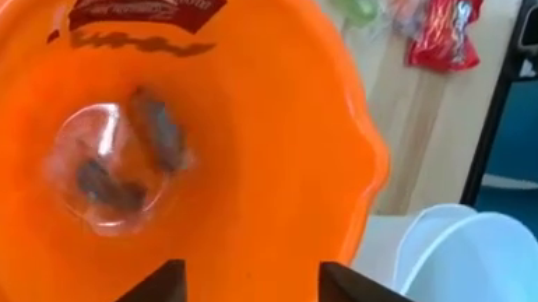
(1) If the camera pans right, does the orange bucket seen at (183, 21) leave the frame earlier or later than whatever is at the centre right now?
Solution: earlier
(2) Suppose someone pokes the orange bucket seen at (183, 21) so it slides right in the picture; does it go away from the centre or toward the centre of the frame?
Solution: toward the centre
